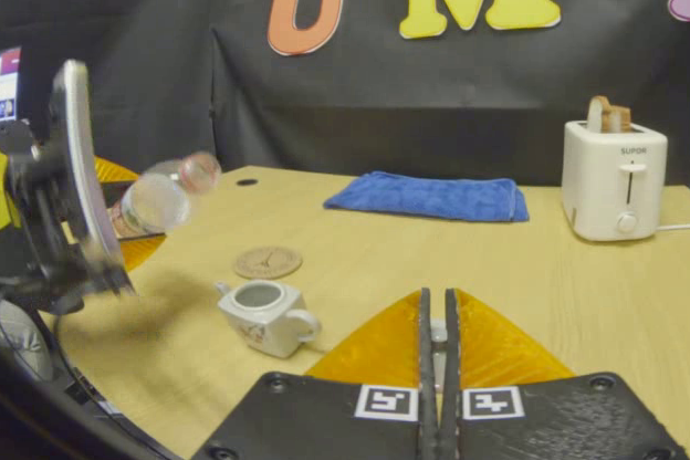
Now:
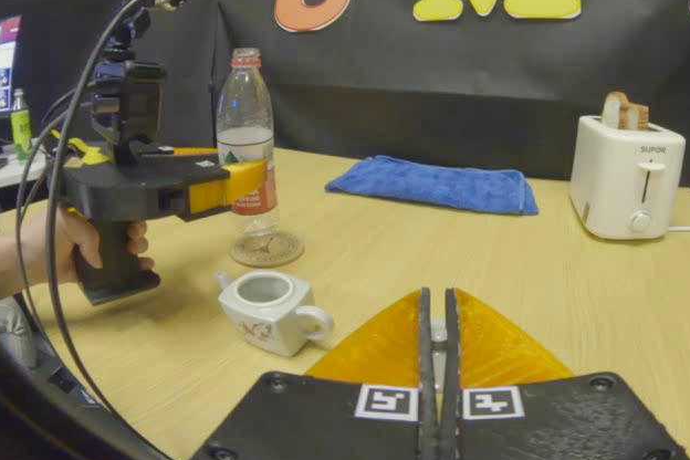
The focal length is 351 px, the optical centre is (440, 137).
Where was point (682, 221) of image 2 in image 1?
[673, 219]
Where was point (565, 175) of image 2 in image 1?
[556, 180]
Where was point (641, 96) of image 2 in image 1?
[625, 98]
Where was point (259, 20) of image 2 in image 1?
[253, 45]
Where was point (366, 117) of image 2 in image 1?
[361, 134]
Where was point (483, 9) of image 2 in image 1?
[466, 23]
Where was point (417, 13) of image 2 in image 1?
[403, 31]
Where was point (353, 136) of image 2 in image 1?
[349, 154]
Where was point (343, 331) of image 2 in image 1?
[339, 333]
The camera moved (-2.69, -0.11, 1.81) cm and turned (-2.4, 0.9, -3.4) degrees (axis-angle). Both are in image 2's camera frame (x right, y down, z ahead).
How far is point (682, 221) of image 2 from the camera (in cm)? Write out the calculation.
Same point in image 1: (673, 219)
Lens distortion: too large to triangulate
Depth ~ 44.1 cm
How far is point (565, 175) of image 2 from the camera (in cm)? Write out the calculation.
Same point in image 1: (556, 180)
Lens distortion: too large to triangulate
Depth ~ 66.1 cm
